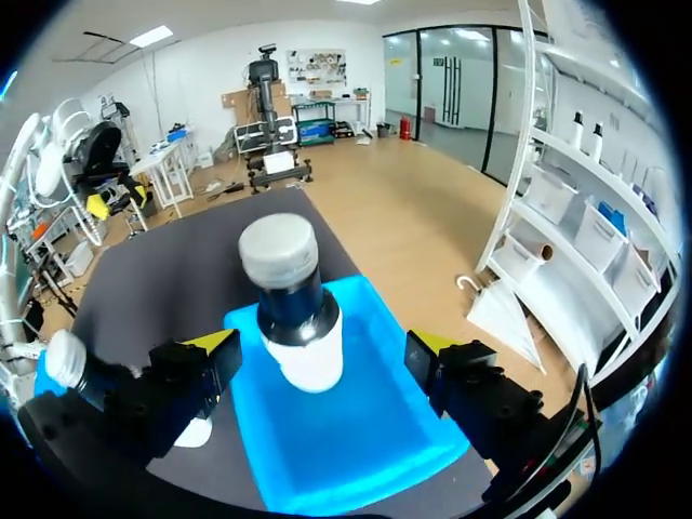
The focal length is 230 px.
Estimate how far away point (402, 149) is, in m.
3.222
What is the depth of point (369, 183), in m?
2.347
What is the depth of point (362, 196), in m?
2.153
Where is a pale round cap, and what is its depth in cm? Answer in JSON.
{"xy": [277, 245], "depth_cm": 10.7}
